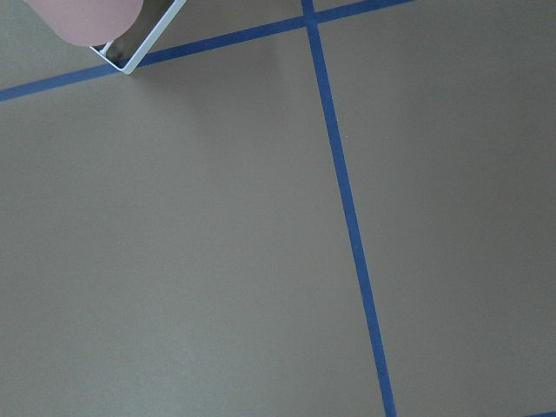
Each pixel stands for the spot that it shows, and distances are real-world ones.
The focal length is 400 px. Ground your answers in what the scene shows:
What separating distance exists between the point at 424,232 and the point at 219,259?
7.46 inches

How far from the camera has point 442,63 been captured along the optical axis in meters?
0.351

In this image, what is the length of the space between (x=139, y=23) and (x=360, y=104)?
0.691 ft

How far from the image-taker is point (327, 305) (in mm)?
377

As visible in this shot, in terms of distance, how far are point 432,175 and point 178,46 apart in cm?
25.4

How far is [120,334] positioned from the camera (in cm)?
38.9

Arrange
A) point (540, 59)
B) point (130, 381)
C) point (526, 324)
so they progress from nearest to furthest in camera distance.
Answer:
point (540, 59) → point (526, 324) → point (130, 381)

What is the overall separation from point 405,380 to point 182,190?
27.4 cm

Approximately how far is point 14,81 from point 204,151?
189 mm

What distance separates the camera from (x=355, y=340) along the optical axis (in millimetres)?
378

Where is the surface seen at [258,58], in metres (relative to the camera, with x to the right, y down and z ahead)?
(-0.018, -0.135, 0.359)

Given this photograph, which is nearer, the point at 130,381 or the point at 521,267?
the point at 521,267

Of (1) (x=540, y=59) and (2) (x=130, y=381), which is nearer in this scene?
(1) (x=540, y=59)

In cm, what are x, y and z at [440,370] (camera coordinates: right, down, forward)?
(15.2, 14.9, 37.7)

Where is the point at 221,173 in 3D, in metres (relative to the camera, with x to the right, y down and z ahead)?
(-0.052, -0.034, 0.370)

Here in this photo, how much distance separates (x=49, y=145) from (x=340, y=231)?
28.2cm

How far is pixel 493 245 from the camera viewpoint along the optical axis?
0.364m

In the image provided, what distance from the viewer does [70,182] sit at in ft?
1.241

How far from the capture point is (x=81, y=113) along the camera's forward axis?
37.2 cm

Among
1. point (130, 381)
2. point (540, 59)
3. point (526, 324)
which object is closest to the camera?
point (540, 59)

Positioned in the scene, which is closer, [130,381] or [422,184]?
[422,184]

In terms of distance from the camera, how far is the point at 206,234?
0.377 meters

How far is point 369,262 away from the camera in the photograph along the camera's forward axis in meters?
0.371
